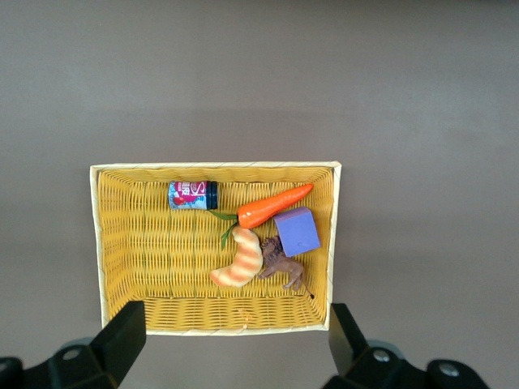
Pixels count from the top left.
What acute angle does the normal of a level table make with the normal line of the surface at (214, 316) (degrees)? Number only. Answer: 63
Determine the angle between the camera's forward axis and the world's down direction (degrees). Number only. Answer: 9
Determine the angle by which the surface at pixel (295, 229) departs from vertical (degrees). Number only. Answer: 83
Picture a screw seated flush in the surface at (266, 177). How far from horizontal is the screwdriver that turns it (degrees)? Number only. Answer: 27
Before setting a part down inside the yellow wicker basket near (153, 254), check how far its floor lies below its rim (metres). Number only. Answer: 0.06
